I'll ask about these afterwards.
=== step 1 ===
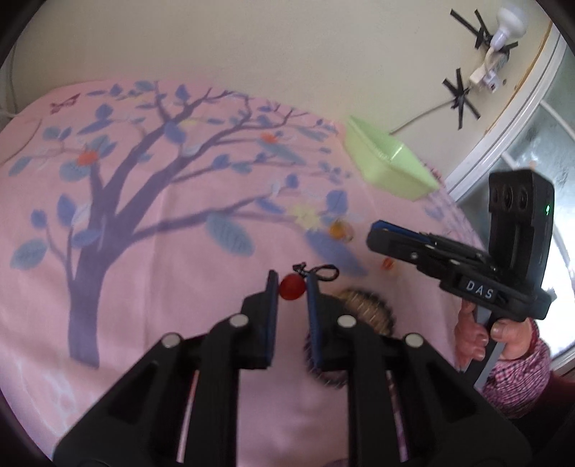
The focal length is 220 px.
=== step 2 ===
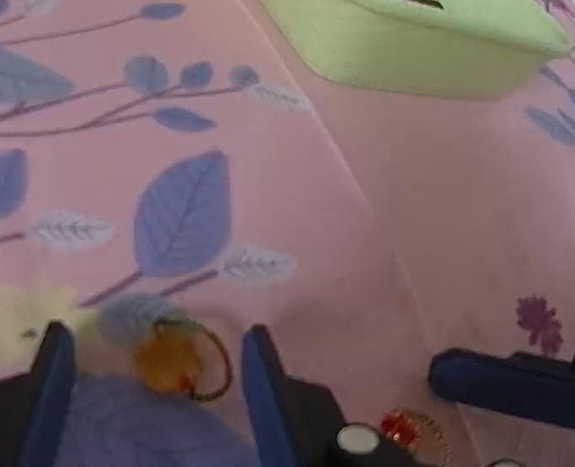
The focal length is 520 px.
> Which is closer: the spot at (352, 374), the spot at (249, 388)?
the spot at (249, 388)
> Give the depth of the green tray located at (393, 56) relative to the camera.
0.215 meters
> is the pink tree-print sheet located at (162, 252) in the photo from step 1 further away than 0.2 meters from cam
no
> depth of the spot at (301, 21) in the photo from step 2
0.217 meters
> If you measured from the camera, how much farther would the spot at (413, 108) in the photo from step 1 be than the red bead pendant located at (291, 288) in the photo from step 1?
0.282 meters
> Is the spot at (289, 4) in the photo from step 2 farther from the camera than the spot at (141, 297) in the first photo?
yes
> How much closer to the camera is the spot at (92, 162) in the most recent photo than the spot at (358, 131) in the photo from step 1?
0.168 meters
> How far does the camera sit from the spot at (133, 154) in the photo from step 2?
0.165 meters
